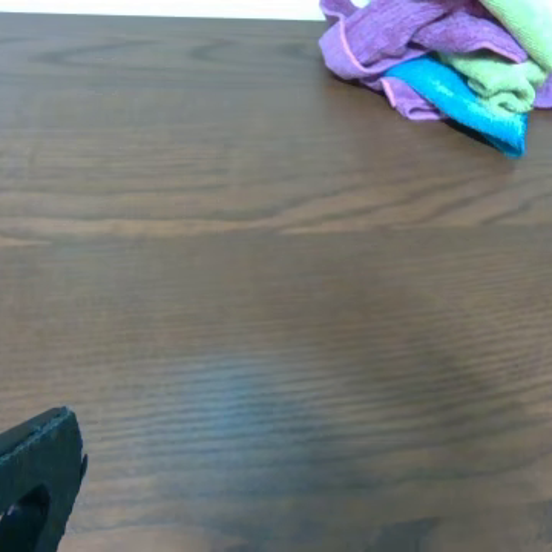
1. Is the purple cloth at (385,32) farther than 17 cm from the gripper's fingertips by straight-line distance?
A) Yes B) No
A
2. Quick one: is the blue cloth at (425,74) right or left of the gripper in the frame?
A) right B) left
A
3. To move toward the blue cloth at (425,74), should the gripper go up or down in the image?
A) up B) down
A
